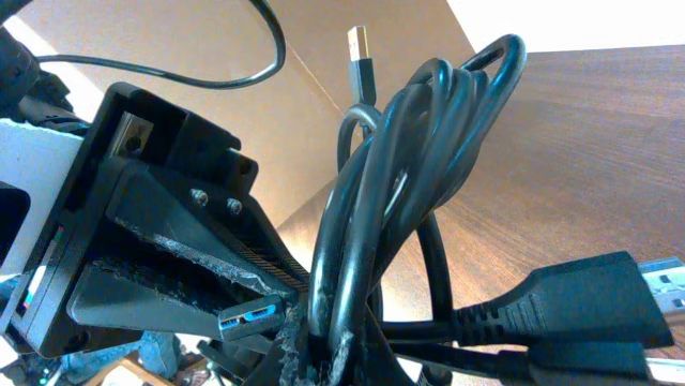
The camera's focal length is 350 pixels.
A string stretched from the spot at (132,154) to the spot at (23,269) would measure 0.06 meters.
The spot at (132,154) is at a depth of 0.13 meters.
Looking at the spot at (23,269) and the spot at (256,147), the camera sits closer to the spot at (23,269).
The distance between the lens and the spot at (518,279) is 0.42 meters.
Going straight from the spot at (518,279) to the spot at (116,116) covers 0.44 meters.
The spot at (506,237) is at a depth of 0.47 meters.
